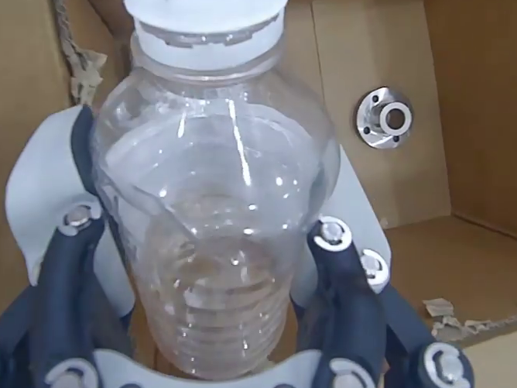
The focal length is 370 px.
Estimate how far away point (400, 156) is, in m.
0.353
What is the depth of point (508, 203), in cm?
28.1
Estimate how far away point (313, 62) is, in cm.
33.9
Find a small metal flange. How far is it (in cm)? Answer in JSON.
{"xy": [386, 115], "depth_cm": 34.9}
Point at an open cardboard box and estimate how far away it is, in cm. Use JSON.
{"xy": [511, 99], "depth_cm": 26.7}
